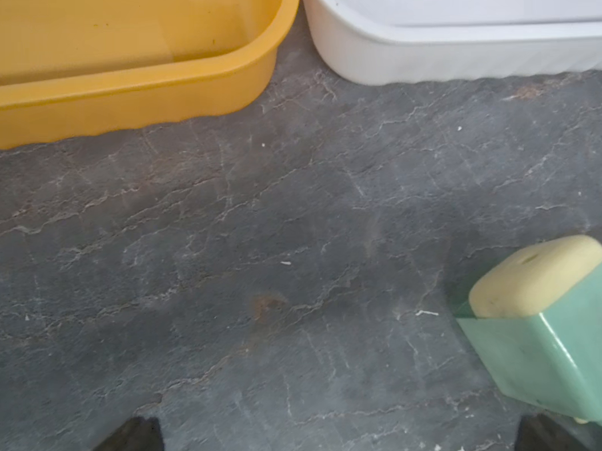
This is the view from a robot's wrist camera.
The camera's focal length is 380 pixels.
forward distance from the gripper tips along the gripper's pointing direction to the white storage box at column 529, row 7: 28 cm
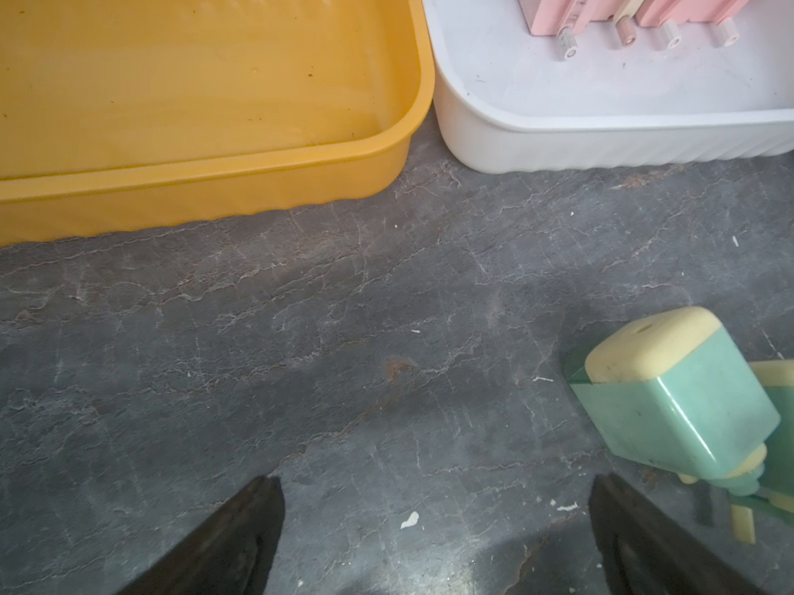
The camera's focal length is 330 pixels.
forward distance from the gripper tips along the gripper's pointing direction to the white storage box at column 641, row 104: 27 cm
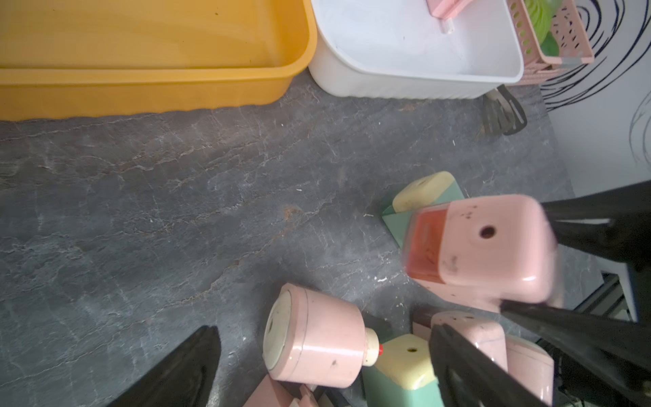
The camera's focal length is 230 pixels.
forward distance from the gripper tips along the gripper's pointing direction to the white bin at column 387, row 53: 33 cm
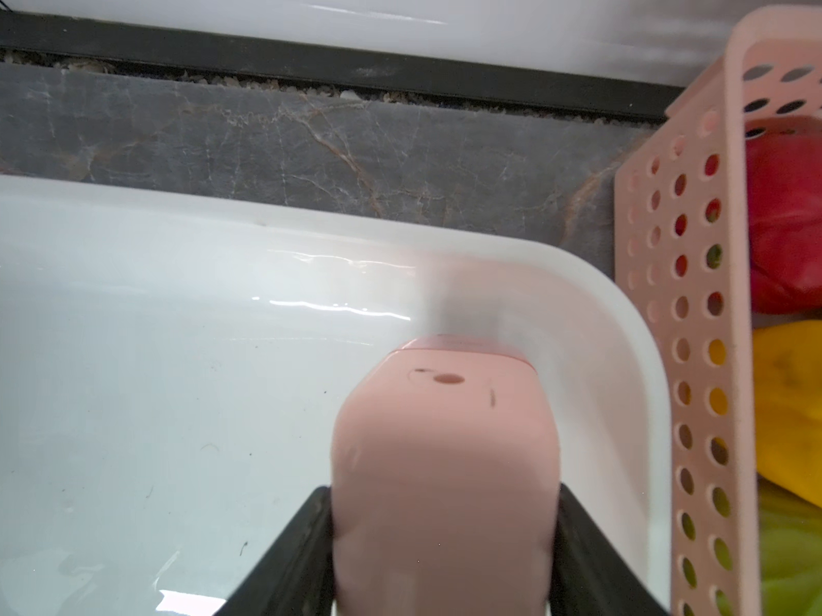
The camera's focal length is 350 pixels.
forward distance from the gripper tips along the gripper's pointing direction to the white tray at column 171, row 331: 8 cm
